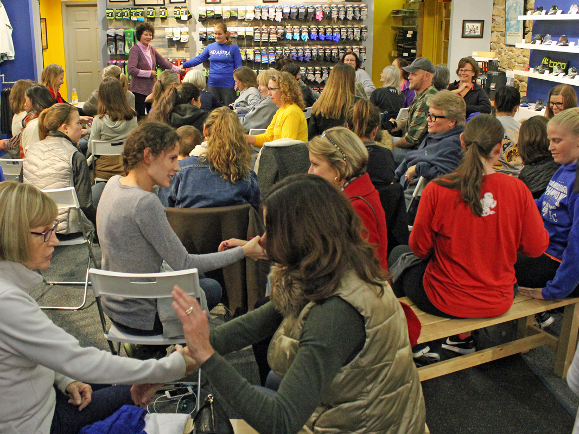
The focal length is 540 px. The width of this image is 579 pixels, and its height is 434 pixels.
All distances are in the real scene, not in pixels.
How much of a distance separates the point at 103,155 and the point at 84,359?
143 inches

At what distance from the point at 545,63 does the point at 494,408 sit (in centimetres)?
657

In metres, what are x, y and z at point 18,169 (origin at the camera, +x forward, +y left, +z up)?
(4.37, 2.21, 0.39)

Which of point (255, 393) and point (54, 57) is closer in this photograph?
point (255, 393)

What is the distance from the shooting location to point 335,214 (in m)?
1.41

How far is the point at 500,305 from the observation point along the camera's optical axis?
2.53 metres

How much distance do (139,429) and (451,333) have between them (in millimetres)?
1423

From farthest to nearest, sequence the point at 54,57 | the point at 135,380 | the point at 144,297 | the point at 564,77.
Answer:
the point at 54,57 > the point at 564,77 > the point at 144,297 > the point at 135,380

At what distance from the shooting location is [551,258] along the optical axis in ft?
9.38

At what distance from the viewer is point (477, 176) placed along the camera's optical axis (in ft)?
7.66

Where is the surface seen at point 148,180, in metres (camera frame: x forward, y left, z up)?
(2.41, 0.63, 0.16)

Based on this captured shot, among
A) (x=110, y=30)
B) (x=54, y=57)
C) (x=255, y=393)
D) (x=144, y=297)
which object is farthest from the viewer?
(x=54, y=57)

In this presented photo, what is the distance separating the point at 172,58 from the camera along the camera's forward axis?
10.2 m

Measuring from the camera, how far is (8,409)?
1.54 m

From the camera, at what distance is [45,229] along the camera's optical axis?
165cm

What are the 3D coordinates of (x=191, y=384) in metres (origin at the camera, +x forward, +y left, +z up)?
(2.73, 0.50, -0.85)

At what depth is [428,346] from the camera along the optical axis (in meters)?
2.91

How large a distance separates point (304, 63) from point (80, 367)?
9380 mm

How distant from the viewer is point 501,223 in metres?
2.36

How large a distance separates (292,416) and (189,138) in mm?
2382

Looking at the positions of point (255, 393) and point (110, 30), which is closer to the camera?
point (255, 393)

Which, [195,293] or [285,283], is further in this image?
[195,293]

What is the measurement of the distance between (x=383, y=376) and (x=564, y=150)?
200 centimetres
